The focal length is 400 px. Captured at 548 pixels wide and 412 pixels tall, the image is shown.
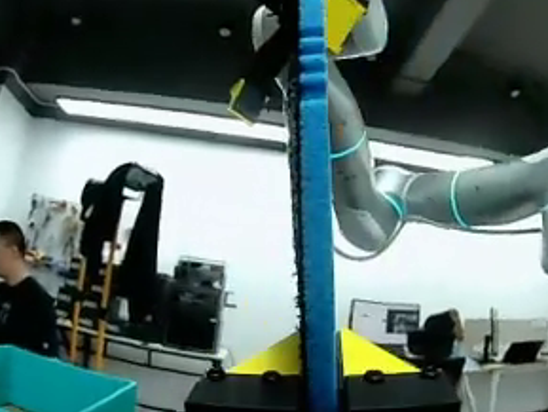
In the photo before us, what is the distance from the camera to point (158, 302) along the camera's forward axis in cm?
271.6

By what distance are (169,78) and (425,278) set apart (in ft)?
9.250

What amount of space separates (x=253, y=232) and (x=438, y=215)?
2745mm

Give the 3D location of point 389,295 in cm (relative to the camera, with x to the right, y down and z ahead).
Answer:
(95.7, 76.2, 322.0)

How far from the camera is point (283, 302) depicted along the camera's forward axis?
3.169 m

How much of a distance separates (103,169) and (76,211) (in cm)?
45.0

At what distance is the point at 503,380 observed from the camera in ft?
9.998

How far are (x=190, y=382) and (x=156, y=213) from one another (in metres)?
1.472

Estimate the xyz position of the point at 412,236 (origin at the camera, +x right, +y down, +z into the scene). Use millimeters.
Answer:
(1213, 279, 3381)

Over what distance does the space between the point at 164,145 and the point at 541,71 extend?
3.511 metres

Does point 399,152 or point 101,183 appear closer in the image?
point 101,183

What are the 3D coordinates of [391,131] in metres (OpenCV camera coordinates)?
(0.977, -0.616, 3.203)

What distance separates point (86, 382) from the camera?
678 millimetres

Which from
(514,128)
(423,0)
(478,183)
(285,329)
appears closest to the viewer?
(478,183)

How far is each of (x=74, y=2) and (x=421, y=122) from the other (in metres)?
3.292

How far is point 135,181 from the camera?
2447 mm

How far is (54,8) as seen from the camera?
2.941m

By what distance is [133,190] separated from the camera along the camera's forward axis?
2514 millimetres

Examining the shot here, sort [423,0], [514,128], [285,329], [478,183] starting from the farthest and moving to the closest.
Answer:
1. [514,128]
2. [285,329]
3. [423,0]
4. [478,183]

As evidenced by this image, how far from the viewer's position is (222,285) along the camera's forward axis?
2879 mm

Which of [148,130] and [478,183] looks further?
[148,130]

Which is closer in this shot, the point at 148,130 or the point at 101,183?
the point at 101,183

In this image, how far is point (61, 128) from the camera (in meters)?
3.511
